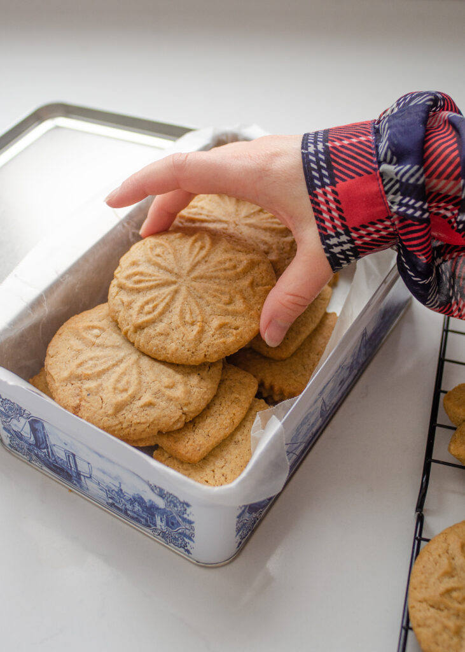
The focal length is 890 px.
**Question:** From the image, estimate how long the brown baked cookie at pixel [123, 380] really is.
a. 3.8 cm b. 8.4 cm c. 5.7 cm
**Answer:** b.

